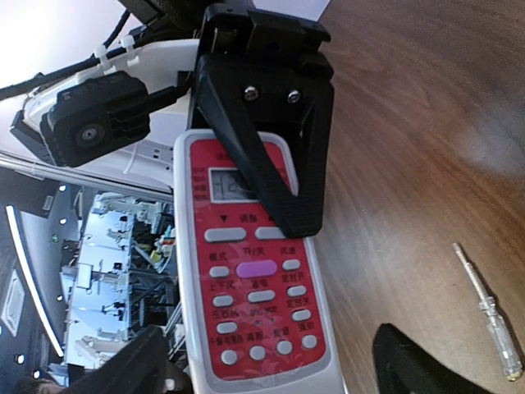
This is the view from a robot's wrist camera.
Is the screwdriver right of the gripper or left of it?
[A] left
[B] right
-> B
What left-right and up-down translation of the end effector aligns it with the white remote control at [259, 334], leaving depth alone? Round it.
-> 0 centimeters to the left, 1 centimeter up
Quick one: depth of the screwdriver?
[A] 16 centimeters
[B] 8 centimeters
-> A
Estimate the distance from the camera to the white remote control.
[A] 9 centimeters
[B] 4 centimeters
-> A
